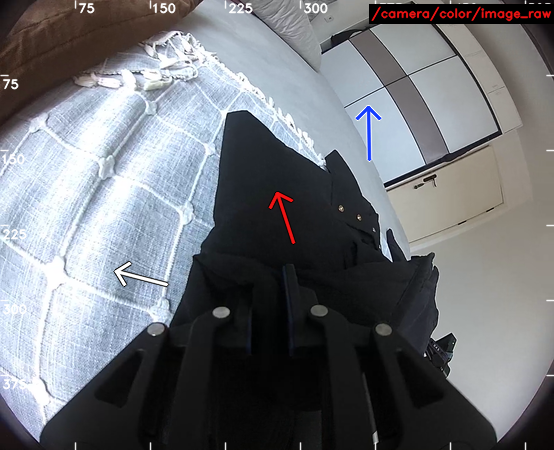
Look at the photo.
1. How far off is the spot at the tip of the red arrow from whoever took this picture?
159 mm
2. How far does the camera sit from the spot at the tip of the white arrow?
88 mm
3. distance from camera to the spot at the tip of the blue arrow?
1686 mm
